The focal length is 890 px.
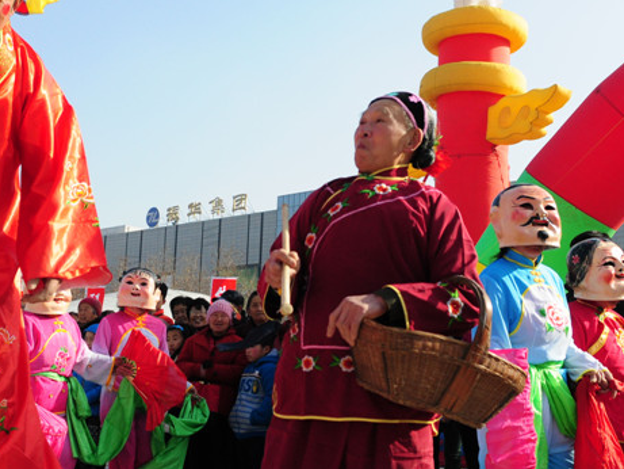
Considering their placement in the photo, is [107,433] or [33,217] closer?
[33,217]

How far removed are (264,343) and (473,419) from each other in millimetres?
4636

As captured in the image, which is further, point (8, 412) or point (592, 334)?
point (592, 334)

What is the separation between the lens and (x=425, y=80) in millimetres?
9685

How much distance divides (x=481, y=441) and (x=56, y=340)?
322 centimetres

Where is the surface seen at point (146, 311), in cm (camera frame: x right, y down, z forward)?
(-128, 60, 682)

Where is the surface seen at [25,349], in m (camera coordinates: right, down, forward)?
(-0.91, 0.36, 2.76)

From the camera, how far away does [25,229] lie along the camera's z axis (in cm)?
277

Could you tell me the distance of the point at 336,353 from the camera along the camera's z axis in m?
2.60

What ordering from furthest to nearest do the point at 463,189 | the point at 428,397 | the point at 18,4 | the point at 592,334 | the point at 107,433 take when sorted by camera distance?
the point at 463,189 > the point at 107,433 > the point at 592,334 > the point at 18,4 > the point at 428,397

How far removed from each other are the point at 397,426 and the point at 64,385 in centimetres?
408

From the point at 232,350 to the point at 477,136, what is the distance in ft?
12.2

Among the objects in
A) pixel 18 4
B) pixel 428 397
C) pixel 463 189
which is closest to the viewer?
pixel 428 397

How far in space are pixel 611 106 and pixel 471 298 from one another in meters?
6.21

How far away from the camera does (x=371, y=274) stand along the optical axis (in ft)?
8.74

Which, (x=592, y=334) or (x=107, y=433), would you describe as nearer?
(x=592, y=334)

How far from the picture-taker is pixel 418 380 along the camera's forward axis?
2401 millimetres

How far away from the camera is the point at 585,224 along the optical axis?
8.40m

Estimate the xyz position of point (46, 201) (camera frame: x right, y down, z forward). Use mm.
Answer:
(-839, -105, 2776)

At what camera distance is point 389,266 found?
267 cm

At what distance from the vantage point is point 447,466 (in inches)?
270

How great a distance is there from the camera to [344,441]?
257 cm

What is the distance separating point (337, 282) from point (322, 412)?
397mm
